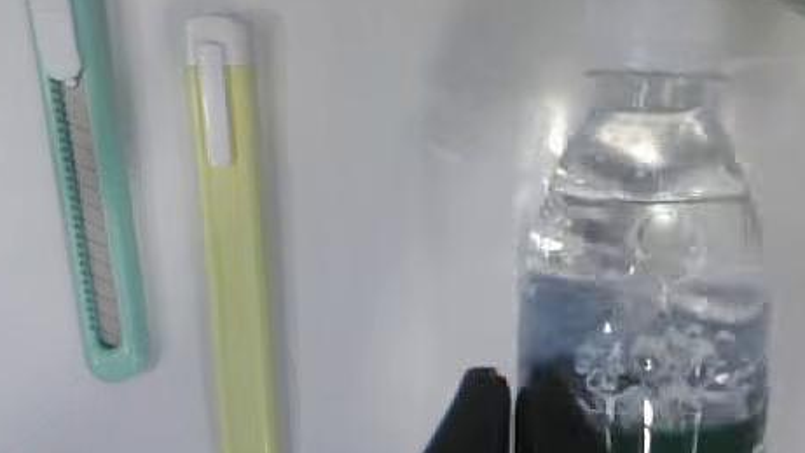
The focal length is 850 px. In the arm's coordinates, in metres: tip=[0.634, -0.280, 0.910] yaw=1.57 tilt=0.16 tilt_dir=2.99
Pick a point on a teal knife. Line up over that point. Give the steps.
Teal knife: at (81, 125)
Spot straight below the gripper: (489, 197)
Gap right in the picture ≈ -0.102 m
Gap up in the picture ≈ 0.022 m
Picture right, in the arm's axes = (cos(yaw), sin(yaw)) = (cos(1.57), sin(1.57)) = (0.001, 1.000)
Picture up, in the arm's axes = (-sin(yaw), cos(yaw)) = (-1.000, 0.001)
Move = gap right * picture right + gap up * picture up = -0.102 * (0.001, 1.000) + 0.022 * (-1.000, 0.001) = (-0.022, -0.102) m
New position = tip + move = (0.634, -0.280) + (-0.022, -0.102) = (0.612, -0.382) m
Distance to move = sqrt((-0.022)^2 + (-0.102)^2) = 0.104 m
Lined up before moving (within 0.02 m)? 0.104 >= 0.02, so no
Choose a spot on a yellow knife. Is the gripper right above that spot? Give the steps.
Yellow knife: at (236, 249)
Spot straight below the gripper: (489, 197)
Gap right in the picture ≈ -0.066 m
Gap up in the picture ≈ -0.010 m
Picture right, in the arm's axes = (cos(yaw), sin(yaw)) = (cos(1.57), sin(1.57)) = (0.001, 1.000)
Picture up, in the arm's axes = (-sin(yaw), cos(yaw)) = (-1.000, 0.001)
Move = gap right * picture right + gap up * picture up = -0.066 * (0.001, 1.000) + (-0.010) * (-1.000, 0.001) = (0.010, -0.066) m
New position = tip + move = (0.634, -0.280) + (0.010, -0.066) = (0.644, -0.346) m
Distance to move = sqrt(0.010^2 + (-0.066)^2) = 0.067 m
Lined up (within 0.02 m)? 0.067 >= 0.02, so no
